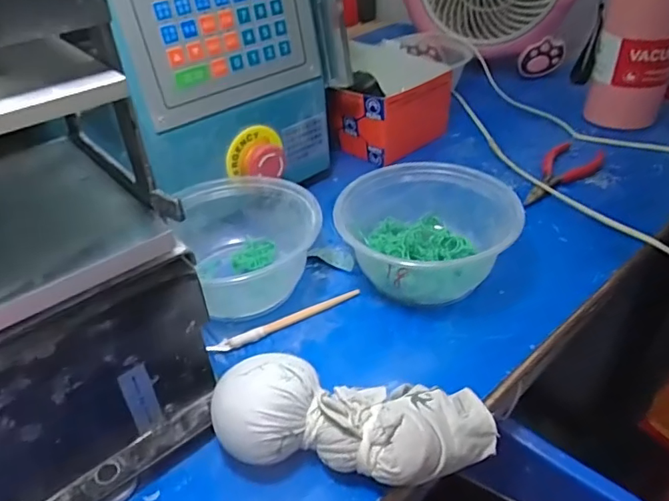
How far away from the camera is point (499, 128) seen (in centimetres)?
61.4

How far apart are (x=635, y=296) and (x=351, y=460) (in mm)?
680

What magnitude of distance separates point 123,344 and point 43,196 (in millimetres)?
84

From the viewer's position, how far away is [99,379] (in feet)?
0.846

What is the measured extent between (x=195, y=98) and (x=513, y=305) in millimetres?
290

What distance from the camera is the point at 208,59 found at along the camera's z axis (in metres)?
0.401

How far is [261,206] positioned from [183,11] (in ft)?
0.522

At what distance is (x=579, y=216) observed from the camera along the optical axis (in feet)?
1.520

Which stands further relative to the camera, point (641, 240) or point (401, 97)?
point (401, 97)

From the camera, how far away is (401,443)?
26.4cm

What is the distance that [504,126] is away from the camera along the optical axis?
61.9 centimetres

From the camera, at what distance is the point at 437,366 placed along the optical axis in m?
0.353

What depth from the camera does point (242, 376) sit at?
0.942ft

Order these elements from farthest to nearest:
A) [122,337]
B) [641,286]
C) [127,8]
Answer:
[641,286]
[127,8]
[122,337]

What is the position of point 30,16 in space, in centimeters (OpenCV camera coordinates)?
(-10.0, -7.7, 17.1)

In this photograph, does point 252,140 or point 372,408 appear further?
point 252,140

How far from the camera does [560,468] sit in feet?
1.176

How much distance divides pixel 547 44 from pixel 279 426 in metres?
0.649

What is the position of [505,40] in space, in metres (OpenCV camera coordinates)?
(0.232, -0.284, 0.709)

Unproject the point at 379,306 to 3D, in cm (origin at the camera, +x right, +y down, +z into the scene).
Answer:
(3.4, 4.2, 39.3)

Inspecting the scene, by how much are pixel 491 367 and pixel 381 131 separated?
281 mm

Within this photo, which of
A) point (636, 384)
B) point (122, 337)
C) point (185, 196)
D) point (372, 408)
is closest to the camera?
point (122, 337)
